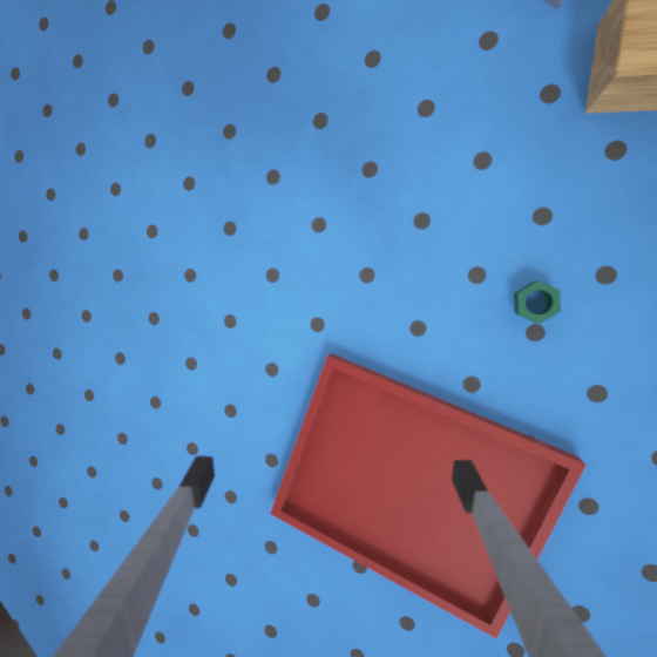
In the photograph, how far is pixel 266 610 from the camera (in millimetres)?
257

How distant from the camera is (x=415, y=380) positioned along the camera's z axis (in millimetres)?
218

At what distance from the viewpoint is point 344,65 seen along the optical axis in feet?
0.710

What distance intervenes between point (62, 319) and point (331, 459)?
23.5cm

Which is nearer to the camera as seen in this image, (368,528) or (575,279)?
(575,279)

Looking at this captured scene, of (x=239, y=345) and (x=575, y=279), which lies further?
(x=239, y=345)

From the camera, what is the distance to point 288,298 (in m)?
0.236

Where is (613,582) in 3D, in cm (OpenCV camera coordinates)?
(15.3, 13.6, 19.8)

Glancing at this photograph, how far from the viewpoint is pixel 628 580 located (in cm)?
19.6

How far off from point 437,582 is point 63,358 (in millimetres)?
311

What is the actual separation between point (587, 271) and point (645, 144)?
0.213 feet

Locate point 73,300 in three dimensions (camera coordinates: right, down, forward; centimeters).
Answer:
(-19.7, -2.1, 28.4)

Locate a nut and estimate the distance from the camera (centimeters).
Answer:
(550,302), 19.0 centimeters

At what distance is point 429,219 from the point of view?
0.688 feet

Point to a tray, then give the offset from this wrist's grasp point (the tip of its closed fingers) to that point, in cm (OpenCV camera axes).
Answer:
(405,493), offset (4.5, 5.3, 10.1)

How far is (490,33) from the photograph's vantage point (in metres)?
0.195

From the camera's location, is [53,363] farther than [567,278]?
Yes

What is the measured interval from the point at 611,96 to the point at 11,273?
0.415 metres

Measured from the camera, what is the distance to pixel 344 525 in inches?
9.20
